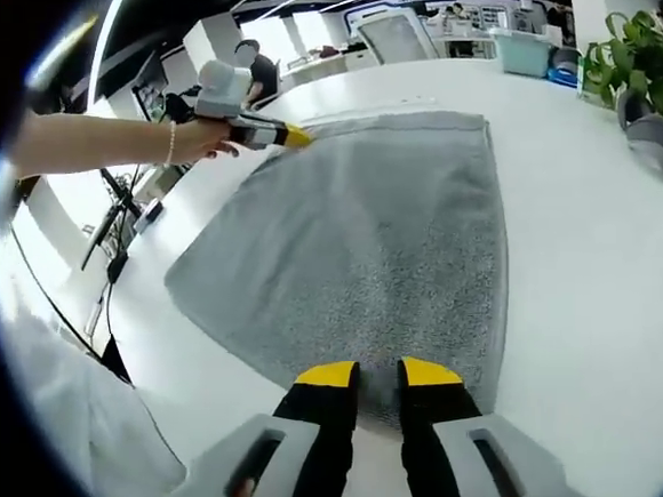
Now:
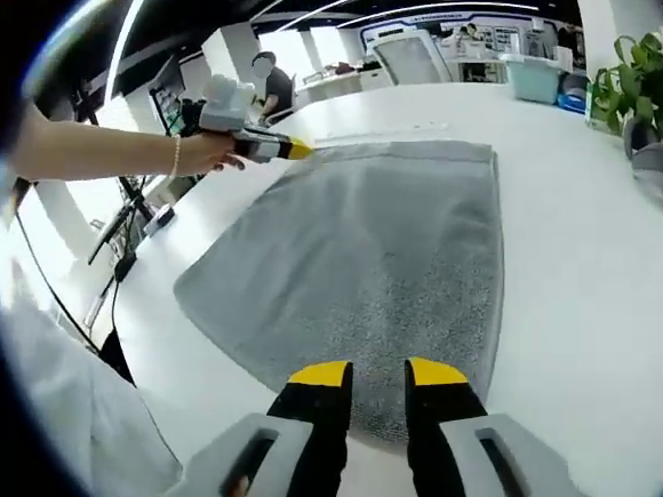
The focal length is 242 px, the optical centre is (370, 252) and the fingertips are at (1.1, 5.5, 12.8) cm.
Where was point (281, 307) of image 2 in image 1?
[271, 293]
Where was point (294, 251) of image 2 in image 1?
[283, 230]
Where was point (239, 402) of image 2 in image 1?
[237, 394]
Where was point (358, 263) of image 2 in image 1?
[350, 236]
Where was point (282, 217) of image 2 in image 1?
[270, 197]
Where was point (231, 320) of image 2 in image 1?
[222, 309]
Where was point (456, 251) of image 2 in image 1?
[452, 221]
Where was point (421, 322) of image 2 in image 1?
[423, 294]
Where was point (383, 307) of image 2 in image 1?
[381, 280]
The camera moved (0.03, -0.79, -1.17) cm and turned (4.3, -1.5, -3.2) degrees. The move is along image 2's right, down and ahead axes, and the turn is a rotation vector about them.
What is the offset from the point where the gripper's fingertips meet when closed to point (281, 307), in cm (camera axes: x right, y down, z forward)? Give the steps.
In image 1: (271, 293)
Lens distortion: small
With the camera's turn undone = (271, 293) rotated by (-4.3, 1.5, 3.2) degrees = (274, 306)
Disparity in x = 274 - 281 = -7 px, too small to triangulate
Depth by eye ~ 19.0 cm
Right of the camera ~ -7.5 cm
Down from the camera ~ 4.7 cm
From the fingertips = (right, down, depth) - fingertips = (-7.5, 4.7, 19.0) - (1.1, 5.5, 12.8) = (-8.6, -0.8, 6.2) cm
Is that point where the fingertips would close? no
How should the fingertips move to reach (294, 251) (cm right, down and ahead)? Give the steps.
In image 1: (283, 230)
Lens distortion: small
With the camera's turn undone = (283, 230) rotated by (-4.3, 1.5, 3.2) degrees = (291, 244)
Disparity in y = 244 - 251 = -7 px, too small to triangulate
Depth by eye ~ 23.4 cm
Right of the camera ~ -7.6 cm
Down from the camera ~ 0.0 cm
From the fingertips = (right, down, depth) - fingertips = (-7.6, 0.0, 23.4) - (1.1, 5.5, 12.8) = (-8.7, -5.5, 10.6) cm
Is that point where the fingertips would close? no
